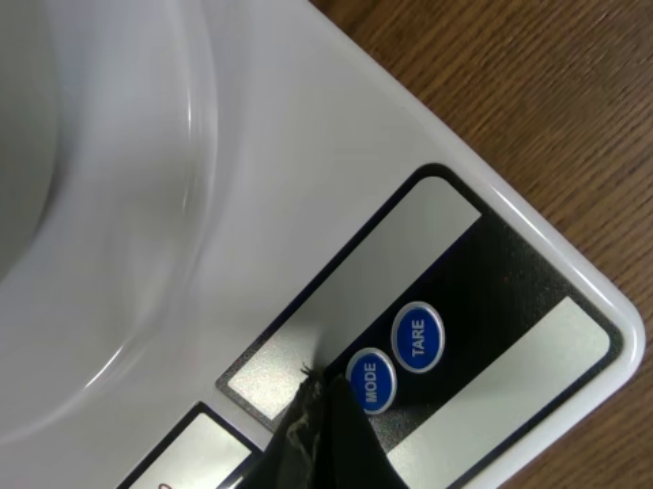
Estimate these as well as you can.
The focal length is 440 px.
the scale seen at (306, 177) z distance from camera (inches): 4
the spot at (565, 231) → the spot at (353, 280) length (inches): 2
line length the scale seen at (306, 177) to the spot at (487, 112) (inches): 2
